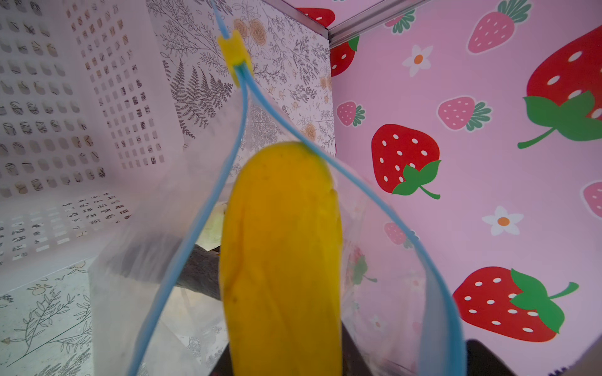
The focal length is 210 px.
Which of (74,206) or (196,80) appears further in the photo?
(196,80)

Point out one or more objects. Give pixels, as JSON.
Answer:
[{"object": "yellow banana", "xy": [280, 254]}]

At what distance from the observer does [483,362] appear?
0.109m

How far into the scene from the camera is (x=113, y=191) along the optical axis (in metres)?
0.238

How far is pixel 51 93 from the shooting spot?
20.3cm

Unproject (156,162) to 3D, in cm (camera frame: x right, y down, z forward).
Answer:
(-13.4, -3.3, 20.8)

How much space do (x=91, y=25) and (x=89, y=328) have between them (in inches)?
11.45

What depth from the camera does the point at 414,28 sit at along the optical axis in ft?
1.633

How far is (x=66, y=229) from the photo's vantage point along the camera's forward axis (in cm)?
16.9

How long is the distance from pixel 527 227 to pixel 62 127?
0.767m

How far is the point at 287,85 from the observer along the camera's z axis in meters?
0.454

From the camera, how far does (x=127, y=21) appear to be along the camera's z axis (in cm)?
17.0

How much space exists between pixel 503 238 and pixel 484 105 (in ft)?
0.904

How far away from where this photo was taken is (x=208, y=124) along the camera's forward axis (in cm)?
32.1

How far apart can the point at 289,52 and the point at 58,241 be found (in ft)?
1.543

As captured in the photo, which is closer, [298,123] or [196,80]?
[196,80]

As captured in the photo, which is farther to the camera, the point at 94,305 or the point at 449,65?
the point at 449,65

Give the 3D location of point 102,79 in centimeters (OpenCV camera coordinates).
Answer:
(-18.6, -10.9, 20.6)
